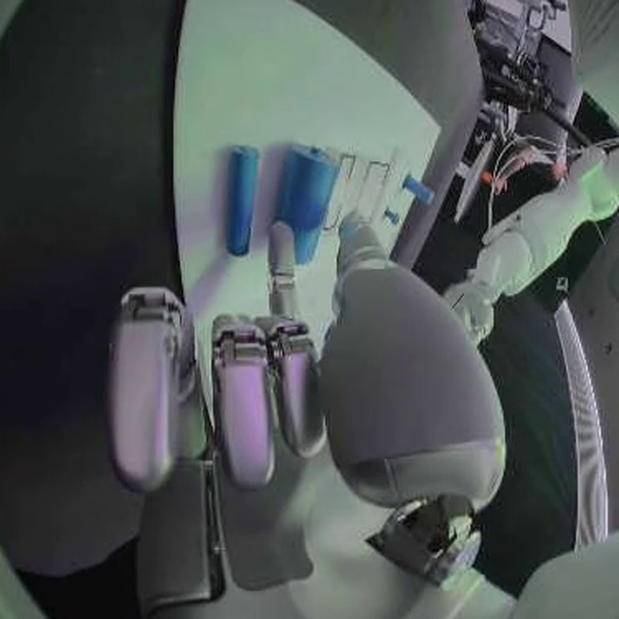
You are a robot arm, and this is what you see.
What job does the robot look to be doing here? Grasping a blue cylinder
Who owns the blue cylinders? I can't tell who owns them from a photo.
Is the thicker cylinder seen at (x=307, y=187) more than 20 centimetres from where the picture was taken? Write 1 for yes and 0 for no. 0
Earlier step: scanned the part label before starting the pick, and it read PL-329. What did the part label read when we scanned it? The label read PL-329.
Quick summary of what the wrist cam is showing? A robot hand is reaching over a pale board with blue cylinders of different sizes on it, with another robot arm and some cabling off to the right.
